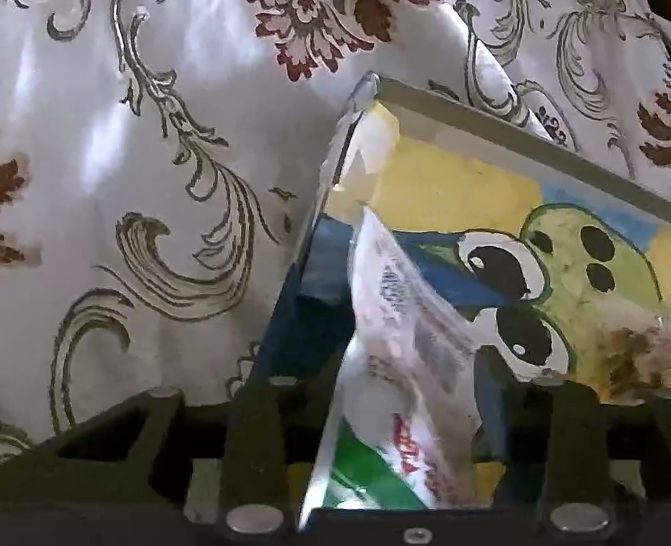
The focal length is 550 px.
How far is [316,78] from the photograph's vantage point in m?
0.29

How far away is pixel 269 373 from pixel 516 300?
0.482 ft

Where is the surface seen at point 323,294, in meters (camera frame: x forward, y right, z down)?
(0.200, -0.004, 0.008)

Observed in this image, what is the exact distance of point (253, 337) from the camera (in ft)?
0.70

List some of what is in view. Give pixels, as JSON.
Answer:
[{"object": "clear box", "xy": [564, 159]}, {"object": "white-green snack packet", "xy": [411, 359]}]

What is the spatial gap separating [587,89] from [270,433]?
380mm

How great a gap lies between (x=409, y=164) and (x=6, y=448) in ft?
0.75

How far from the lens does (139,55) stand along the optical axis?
0.24 meters

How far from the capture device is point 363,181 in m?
0.26

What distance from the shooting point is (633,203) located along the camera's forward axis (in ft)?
1.00

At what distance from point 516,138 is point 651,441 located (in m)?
0.24

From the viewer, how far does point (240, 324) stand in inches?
8.36

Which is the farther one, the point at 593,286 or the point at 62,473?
the point at 593,286

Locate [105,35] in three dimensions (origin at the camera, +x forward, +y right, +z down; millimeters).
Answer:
(231, -114, -109)

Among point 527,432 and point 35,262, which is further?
point 35,262

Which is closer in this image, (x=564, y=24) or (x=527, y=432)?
(x=527, y=432)

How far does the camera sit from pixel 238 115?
0.26 meters

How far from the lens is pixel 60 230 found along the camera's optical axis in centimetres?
18.6
